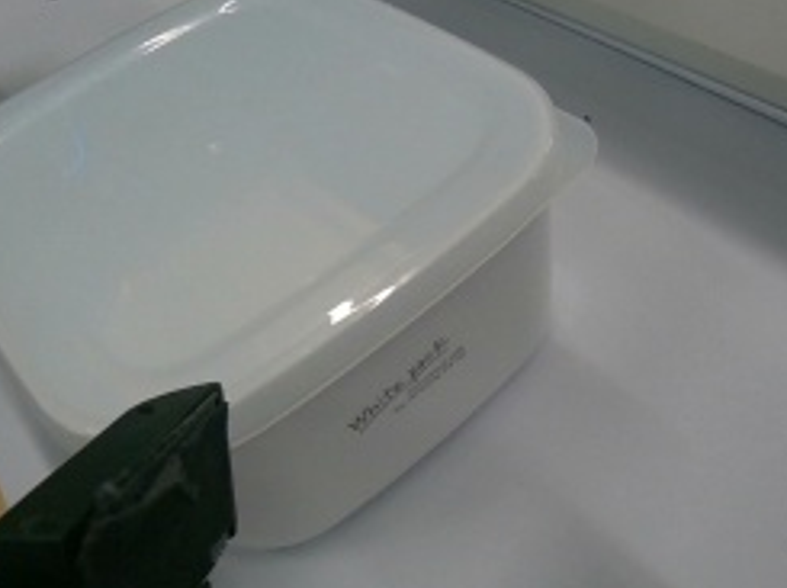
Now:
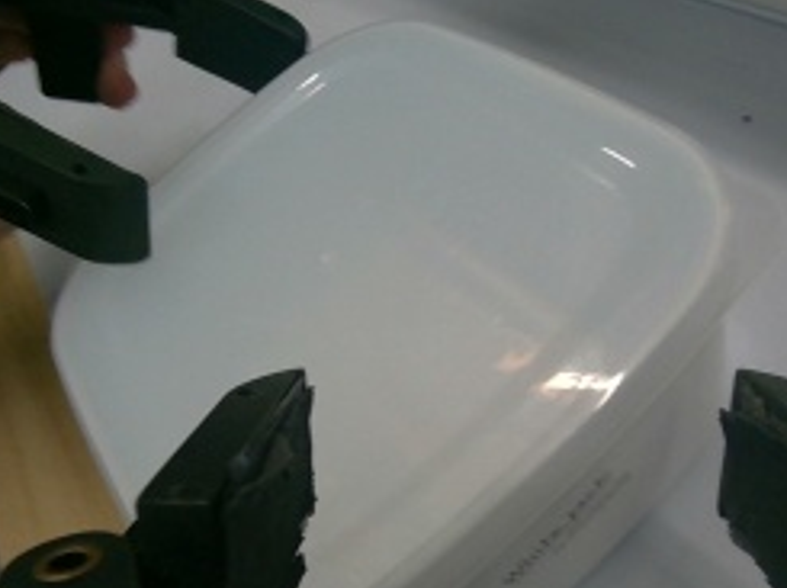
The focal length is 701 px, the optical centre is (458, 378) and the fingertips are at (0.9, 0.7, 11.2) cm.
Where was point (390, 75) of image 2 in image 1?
[287, 9]
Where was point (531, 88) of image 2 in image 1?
[408, 31]
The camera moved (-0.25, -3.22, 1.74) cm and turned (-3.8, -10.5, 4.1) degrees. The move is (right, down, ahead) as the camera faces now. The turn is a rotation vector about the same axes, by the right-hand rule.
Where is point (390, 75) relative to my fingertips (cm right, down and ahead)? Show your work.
In image 1: (287, 9)
Lens distortion: small
Without the rotation = (287, 9) rotated by (3.8, 10.5, -4.1) degrees = (387, -31)
Parallax in y = -31 − 75 = -106 px
Pixels from centre = -31 − 378 = -409 px
Depth = (focal length × move down − pixels from centre × move ahead) / parallax = (701 × (-3.22) − (-409) × 1.74) / (-106) = (-2257.22 − (-711.66)) / (-106) = -1545.56 / (-106) = 14.6 cm
Right of the camera = (x − centre x) × depth / focal length = (390 − 458) × 14.6 / 701 = -1.4 cm
Down from the camera = (y − centre y) × depth / focal length = (75 − 378) × 14.6 / 701 = -6.3 cm
From the fingertips = (right, down, depth) − fingertips = (-1.4, -6.3, 14.6) − (0.9, 0.7, 11.2) = (-2.3, -7.0, 3.4) cm
Between the fingers? no
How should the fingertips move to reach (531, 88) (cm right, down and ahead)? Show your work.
In image 1: (408, 31)
Lens distortion: small
Without the rotation = (408, 31) rotated by (3.8, 10.5, -4.1) degrees = (510, -29)
Parallax in y = -29 − 88 = -117 px
Pixels from centre = -29 − 378 = -407 px
Depth = (focal length × move down − pixels from centre × move ahead) / parallax = (701 × (-3.22) − (-407) × 1.74) / (-117) = (-2257.22 − (-708.18)) / (-117) = -1549.04 / (-117) = 13.2 cm
Right of the camera = (x − centre x) × depth / focal length = (531 − 458) × 13.2 / 701 = 1.4 cm
Down from the camera = (y − centre y) × depth / focal length = (88 − 378) × 13.2 / 701 = -5.5 cm
From the fingertips = (right, down, depth) − fingertips = (1.4, -5.5, 13.2) − (0.9, 0.7, 11.2) = (0.5, -6.2, 2.0) cm
Between the fingers? no
